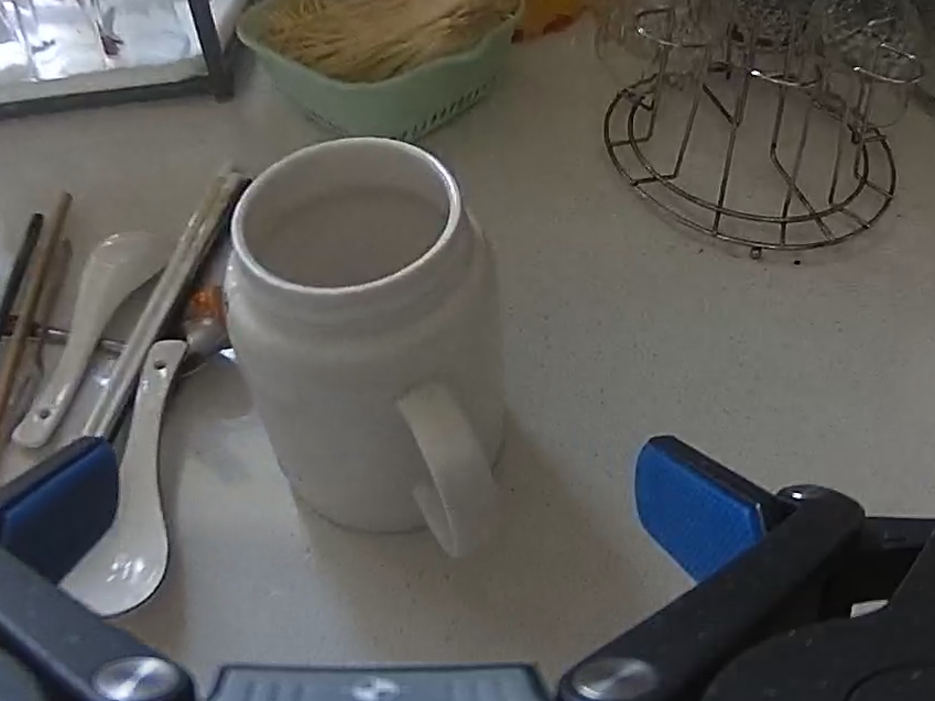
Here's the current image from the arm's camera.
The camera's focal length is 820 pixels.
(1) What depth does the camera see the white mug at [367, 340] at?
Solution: 22.7 centimetres.
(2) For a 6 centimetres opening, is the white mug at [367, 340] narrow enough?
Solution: No.
